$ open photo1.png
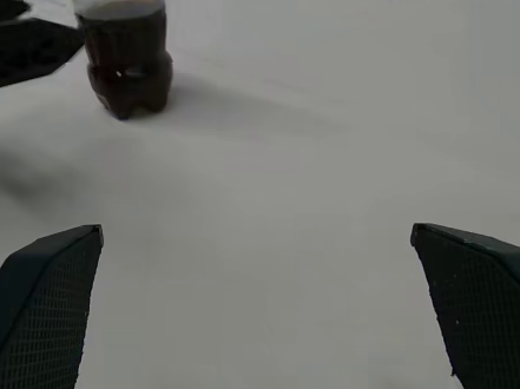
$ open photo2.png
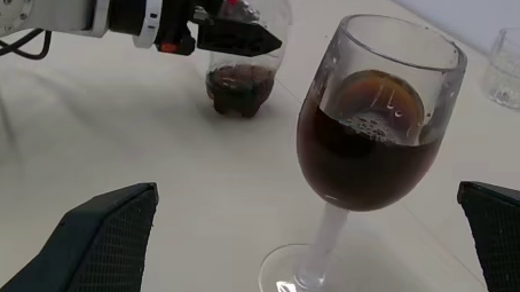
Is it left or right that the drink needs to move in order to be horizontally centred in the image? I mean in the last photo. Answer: Left.
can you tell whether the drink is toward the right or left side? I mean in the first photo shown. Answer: Left.
